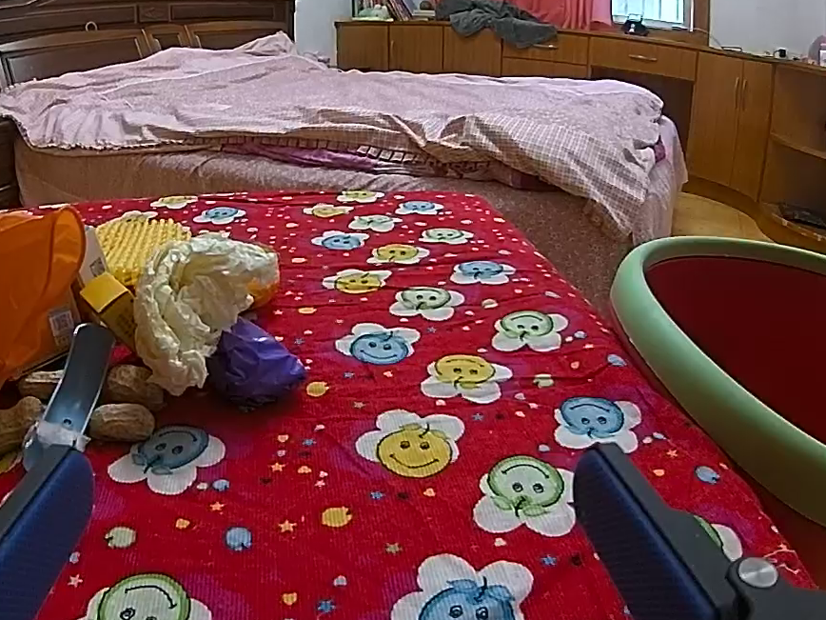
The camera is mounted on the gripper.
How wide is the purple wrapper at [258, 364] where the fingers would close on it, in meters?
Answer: around 0.033 m
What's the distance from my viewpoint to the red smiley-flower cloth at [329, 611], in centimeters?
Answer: around 13.6 cm
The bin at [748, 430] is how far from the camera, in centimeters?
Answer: around 17.3 cm
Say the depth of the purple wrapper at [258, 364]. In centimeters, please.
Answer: around 21.5 cm
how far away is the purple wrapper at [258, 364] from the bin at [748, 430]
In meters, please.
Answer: around 0.190 m
